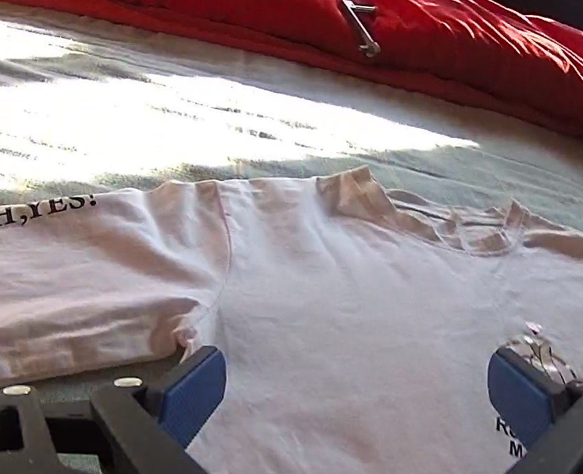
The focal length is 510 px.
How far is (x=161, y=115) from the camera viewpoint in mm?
471

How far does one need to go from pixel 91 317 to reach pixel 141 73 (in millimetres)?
362

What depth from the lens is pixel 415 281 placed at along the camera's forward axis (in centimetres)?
36.3

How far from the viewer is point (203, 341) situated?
259 mm

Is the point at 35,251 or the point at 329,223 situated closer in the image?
the point at 35,251

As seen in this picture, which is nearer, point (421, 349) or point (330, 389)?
point (330, 389)

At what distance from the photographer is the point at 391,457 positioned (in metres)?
0.241

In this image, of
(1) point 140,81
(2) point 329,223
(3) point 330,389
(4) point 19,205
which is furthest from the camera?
(1) point 140,81

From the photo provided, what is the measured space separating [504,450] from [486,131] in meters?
0.549

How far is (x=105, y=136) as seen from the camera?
1.353 feet

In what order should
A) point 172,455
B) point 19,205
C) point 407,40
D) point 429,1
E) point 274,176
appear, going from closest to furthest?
1. point 172,455
2. point 19,205
3. point 274,176
4. point 407,40
5. point 429,1

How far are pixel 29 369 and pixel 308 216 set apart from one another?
0.237 meters

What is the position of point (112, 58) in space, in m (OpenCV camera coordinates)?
(-0.211, -0.202, 0.540)

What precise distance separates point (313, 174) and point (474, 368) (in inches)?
9.26

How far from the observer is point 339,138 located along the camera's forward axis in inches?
21.25

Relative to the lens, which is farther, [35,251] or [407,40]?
[407,40]

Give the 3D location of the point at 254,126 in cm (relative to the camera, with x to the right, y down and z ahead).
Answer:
(-3.9, -11.1, 50.9)

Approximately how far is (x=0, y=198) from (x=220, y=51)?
41.6 centimetres

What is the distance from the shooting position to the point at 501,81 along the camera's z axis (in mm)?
773

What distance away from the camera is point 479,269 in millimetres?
403

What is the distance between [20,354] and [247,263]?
0.155 metres

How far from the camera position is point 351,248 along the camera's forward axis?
14.85 inches

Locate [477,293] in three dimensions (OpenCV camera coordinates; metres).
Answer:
(0.141, 0.043, 0.371)
